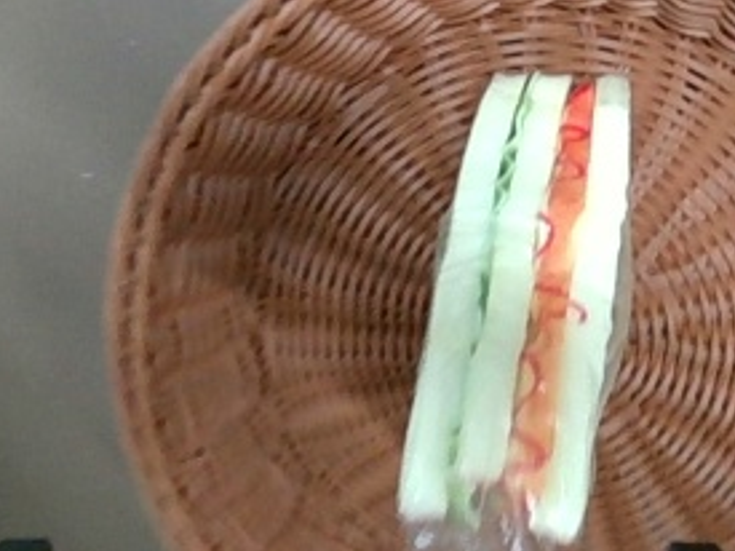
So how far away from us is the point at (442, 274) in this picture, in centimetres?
Around 29.4 centimetres
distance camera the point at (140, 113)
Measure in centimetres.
Around 38.6 centimetres
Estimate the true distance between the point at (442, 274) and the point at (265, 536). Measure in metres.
Around 0.136 metres
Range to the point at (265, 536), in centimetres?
Around 37.6 centimetres
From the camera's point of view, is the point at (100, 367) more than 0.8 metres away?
No
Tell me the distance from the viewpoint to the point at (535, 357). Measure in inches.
Around 10.8 inches
